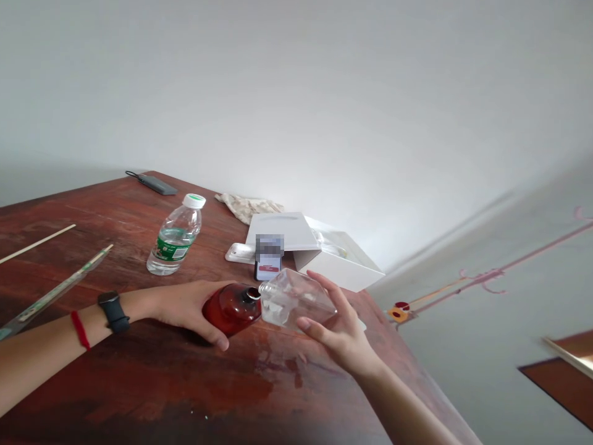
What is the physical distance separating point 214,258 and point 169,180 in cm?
54.7

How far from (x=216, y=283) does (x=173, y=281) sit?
127mm

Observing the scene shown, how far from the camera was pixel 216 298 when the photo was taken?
246 mm

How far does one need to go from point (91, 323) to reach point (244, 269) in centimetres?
32.9

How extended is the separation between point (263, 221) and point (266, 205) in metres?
0.271

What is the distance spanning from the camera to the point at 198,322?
222 mm

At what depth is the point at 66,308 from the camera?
18.7cm

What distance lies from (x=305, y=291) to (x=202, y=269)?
0.254 meters

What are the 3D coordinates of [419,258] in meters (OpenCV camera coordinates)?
(0.680, 0.276, 1.333)

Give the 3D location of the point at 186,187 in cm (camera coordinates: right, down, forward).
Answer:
(-46.5, -19.9, 73.7)

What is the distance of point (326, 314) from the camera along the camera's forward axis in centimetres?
25.2

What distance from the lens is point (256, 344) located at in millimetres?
319

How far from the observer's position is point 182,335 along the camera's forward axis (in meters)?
0.256

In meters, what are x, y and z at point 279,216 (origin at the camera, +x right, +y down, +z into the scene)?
(-0.068, -0.029, 0.743)

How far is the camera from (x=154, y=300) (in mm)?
212

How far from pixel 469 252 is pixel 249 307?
1.381 metres

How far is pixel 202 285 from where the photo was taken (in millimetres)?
266

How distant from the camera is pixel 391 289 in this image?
143.5 centimetres
